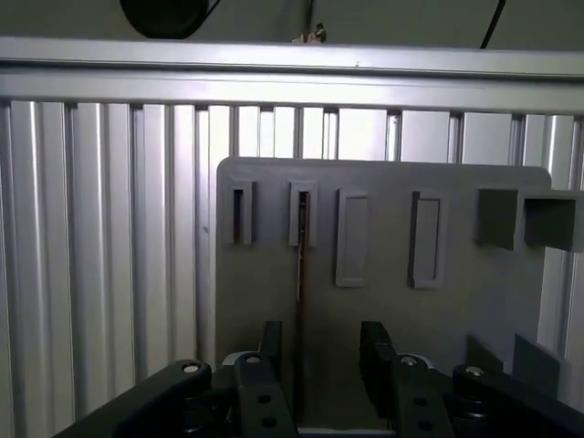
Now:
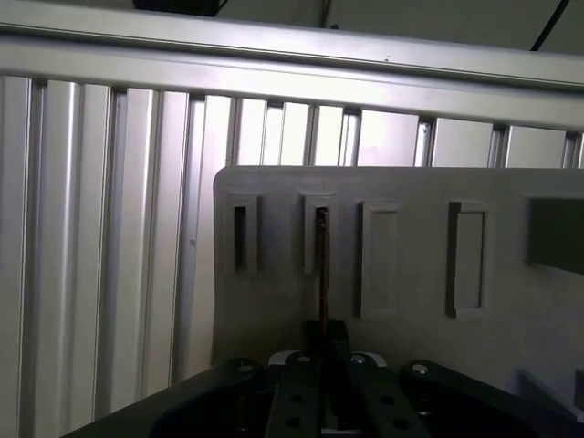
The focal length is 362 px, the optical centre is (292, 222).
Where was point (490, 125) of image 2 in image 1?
[447, 113]
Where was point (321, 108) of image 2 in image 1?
[305, 109]
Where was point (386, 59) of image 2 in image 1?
[356, 65]
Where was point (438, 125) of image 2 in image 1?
[404, 116]
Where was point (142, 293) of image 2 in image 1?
[167, 274]
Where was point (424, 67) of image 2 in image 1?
[389, 69]
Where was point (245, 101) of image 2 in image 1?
[241, 108]
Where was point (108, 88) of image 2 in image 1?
[127, 105]
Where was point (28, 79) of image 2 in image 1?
[61, 103]
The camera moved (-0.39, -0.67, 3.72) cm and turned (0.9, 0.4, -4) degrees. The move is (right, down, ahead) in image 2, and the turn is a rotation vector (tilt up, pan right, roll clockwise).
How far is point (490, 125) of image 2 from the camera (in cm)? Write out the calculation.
Same point in image 1: (447, 113)
Lens distortion: small
Without the rotation = (447, 113) rotated by (-0.9, -0.4, 4) degrees = (450, 130)
Disparity in x = 450 - 490 = -40 px
Pixels from centre = 450 - 292 = 158 px
Depth = (focal length * move right - pixels from centre * move ahead) / disparity = (362 * (-0.39) - 158 * 3.72) / (-40) = (-141.18 - 587.76) / (-40) = -728.94 / (-40) = 18.2 cm
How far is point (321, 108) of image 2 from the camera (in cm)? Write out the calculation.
Same point in image 1: (305, 109)
Lens distortion: small
Without the rotation = (305, 109) rotated by (-0.9, -0.4, 4) degrees = (310, 116)
Disparity in x = 310 - 321 = -11 px
Pixels from centre = 310 - 292 = 18 px
Depth = (focal length * move right - pixels from centre * move ahead) / disparity = (362 * (-0.39) - 18 * 3.72) / (-11) = (-141.18 - 66.96) / (-11) = -208.14 / (-11) = 18.9 cm
